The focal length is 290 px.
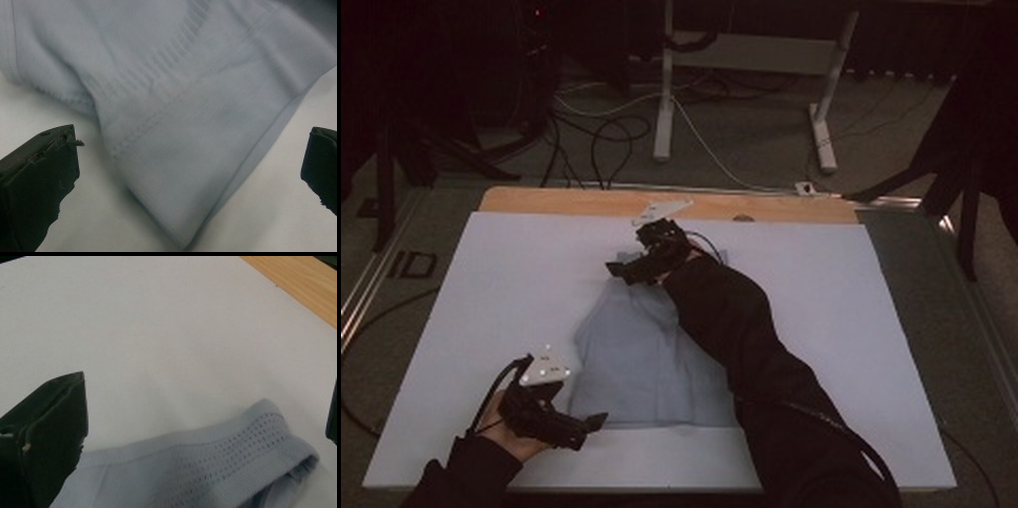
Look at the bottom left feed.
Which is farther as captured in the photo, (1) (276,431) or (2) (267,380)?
(2) (267,380)

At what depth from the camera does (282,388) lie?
20.9cm

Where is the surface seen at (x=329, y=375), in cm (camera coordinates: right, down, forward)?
(12.3, -0.5, 21.4)

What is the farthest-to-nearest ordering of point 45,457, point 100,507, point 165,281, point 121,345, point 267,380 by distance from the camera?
point 165,281 > point 121,345 > point 267,380 > point 100,507 > point 45,457

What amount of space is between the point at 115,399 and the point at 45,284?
16.9 cm

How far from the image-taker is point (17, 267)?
0.319 m

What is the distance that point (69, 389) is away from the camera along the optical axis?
0.267 ft

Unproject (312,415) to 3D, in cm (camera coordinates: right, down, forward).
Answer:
(9.9, 2.3, 19.5)

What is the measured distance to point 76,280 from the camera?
301 mm

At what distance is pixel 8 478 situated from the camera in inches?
2.52

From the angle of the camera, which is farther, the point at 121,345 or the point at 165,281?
the point at 165,281

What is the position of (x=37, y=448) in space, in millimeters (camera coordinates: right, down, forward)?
(-30, 15, 66)

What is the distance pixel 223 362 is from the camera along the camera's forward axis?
0.227 metres

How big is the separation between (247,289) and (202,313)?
0.186 feet

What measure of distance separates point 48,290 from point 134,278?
0.088m

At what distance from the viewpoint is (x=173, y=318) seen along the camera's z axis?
0.259 metres

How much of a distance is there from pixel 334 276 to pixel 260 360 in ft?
0.583

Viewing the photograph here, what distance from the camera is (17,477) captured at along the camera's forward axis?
64 millimetres

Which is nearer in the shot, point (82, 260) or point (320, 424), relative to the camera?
point (320, 424)

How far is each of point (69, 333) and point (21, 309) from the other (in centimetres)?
6.4

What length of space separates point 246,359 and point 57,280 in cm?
21.4

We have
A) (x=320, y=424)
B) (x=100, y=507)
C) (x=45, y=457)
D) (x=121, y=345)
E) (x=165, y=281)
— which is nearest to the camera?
(x=45, y=457)

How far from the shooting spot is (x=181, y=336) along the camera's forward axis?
0.246m
